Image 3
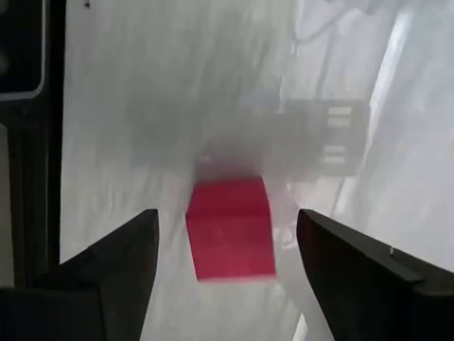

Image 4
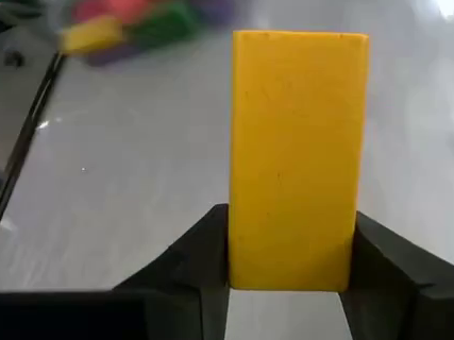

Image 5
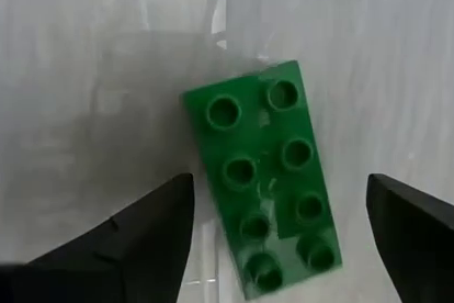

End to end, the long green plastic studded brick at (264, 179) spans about 62 millimetres.
